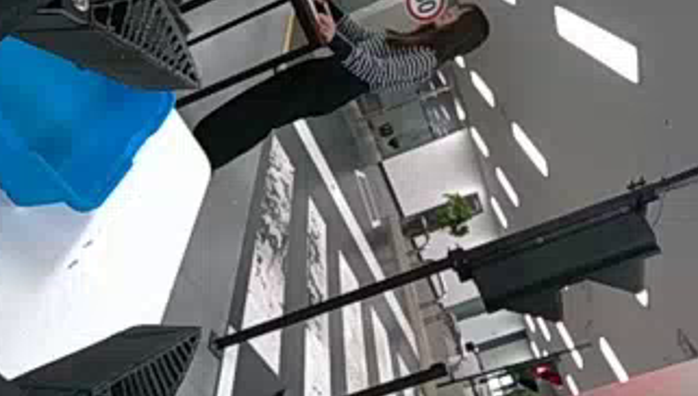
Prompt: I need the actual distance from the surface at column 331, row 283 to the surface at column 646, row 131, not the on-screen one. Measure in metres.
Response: 2.80 m.

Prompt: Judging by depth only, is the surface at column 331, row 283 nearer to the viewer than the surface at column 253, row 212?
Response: No.

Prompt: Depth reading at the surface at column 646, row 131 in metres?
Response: 3.35 m.

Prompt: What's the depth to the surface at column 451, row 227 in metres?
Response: 8.30 m.

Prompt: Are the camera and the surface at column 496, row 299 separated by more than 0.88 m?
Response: Yes.

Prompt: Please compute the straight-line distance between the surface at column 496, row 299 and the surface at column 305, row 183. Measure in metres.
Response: 3.01 m.

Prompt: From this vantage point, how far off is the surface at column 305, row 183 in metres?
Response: 4.65 m.

